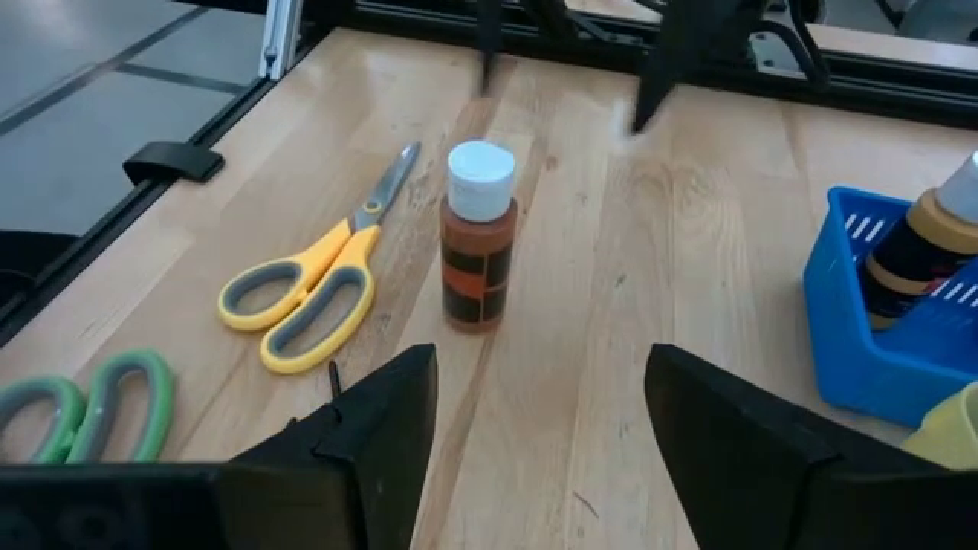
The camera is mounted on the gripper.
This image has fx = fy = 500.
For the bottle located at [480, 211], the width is 3 cm.
